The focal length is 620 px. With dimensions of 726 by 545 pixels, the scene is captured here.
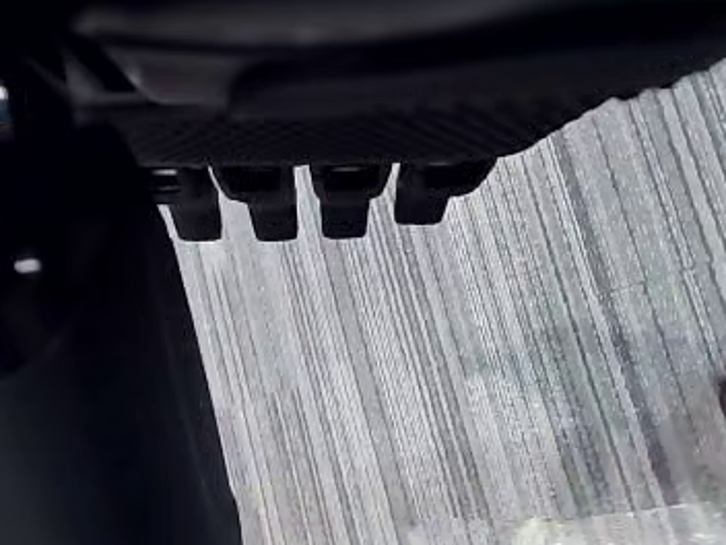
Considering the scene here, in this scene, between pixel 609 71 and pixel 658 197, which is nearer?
pixel 609 71

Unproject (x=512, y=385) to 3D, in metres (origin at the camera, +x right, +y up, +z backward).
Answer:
(0.135, -0.104, -0.580)

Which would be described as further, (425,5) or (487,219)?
(487,219)

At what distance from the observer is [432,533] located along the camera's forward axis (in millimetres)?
595

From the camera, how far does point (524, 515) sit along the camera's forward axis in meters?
0.565

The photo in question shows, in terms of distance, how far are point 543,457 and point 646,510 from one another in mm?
87

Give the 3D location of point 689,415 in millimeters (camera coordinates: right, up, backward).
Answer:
(259, -117, -527)

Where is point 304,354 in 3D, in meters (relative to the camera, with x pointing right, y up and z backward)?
(-0.064, -0.090, -0.665)

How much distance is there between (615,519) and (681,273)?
0.210m

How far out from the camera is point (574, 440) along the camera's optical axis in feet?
1.827

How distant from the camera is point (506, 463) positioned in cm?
57.6

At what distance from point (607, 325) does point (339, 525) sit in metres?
0.326

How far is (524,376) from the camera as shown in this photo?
1.894 feet

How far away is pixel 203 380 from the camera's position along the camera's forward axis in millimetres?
73

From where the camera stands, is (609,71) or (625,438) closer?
(609,71)

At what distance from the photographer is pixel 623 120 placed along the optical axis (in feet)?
1.865

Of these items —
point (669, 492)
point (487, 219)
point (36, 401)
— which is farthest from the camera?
point (487, 219)

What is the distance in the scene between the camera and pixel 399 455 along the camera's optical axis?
2.016ft

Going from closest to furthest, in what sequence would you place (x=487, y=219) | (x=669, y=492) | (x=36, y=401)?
1. (x=36, y=401)
2. (x=669, y=492)
3. (x=487, y=219)

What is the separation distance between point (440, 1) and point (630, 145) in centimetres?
56.4

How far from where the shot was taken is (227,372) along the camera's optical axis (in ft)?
2.306

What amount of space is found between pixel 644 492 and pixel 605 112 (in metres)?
0.320

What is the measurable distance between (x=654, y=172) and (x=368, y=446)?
1.163 feet
